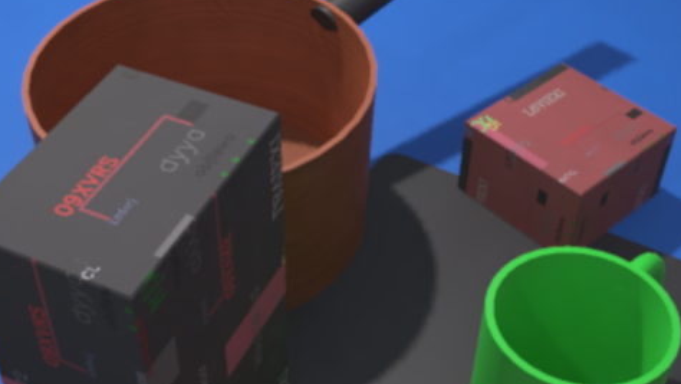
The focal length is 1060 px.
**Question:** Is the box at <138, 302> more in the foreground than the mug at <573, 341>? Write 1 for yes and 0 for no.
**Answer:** 1

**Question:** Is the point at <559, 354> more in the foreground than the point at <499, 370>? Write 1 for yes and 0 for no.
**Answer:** 0

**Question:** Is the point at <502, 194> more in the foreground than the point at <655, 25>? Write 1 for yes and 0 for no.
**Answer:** 1

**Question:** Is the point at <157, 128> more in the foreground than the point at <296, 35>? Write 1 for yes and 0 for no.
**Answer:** 1

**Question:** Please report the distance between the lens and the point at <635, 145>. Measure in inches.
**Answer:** 21.6 inches

